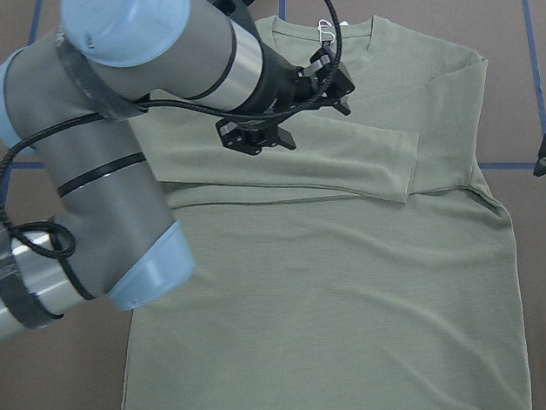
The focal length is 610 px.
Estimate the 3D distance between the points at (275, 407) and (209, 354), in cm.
10.9
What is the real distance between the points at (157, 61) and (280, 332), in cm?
46.2
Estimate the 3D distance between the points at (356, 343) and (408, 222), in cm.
19.0
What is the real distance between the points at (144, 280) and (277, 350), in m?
0.356
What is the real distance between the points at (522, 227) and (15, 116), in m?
0.675
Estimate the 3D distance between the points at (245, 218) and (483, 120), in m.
0.395
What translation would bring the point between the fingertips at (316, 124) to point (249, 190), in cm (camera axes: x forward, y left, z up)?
18.9, 9.0, -5.9
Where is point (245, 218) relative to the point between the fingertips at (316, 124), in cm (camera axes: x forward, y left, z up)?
17.6, 9.5, -10.0
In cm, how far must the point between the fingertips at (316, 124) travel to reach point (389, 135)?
24.4
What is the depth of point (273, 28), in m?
0.977
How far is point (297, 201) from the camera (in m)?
0.874
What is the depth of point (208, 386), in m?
0.785
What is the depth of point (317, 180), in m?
0.884
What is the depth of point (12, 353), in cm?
79.5
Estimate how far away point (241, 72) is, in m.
0.489
